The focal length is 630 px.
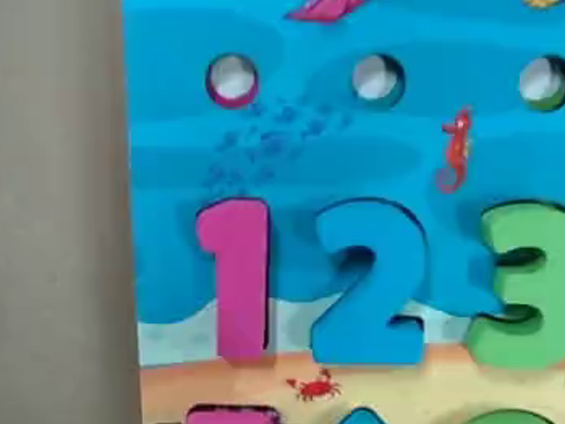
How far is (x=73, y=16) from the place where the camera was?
149mm

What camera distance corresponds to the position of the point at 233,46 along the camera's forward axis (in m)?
0.143

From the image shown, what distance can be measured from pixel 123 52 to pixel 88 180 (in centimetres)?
3.2

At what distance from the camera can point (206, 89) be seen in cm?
14.4

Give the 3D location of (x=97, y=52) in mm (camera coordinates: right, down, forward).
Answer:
(-44, -38, 150)

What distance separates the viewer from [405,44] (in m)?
0.142

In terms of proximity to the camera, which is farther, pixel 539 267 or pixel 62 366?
pixel 62 366

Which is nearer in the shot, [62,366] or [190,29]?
[190,29]

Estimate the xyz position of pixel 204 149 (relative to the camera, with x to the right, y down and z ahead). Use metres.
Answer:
(-0.018, -0.014, 0.146)

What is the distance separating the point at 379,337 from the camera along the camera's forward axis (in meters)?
0.147

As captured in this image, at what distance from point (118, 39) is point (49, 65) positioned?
0.018 metres

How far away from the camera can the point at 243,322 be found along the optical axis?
148mm

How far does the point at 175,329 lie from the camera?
6.05 inches

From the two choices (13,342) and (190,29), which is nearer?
(190,29)

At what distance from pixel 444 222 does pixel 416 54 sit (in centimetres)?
3.9

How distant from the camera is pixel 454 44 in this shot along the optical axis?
0.466ft

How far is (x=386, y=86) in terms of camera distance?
14.6 centimetres

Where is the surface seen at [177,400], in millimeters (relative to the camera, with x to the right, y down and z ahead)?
(-27, 48, 157)

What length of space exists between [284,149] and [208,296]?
0.131 feet

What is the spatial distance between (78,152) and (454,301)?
98 mm

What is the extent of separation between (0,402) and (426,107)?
13.4cm
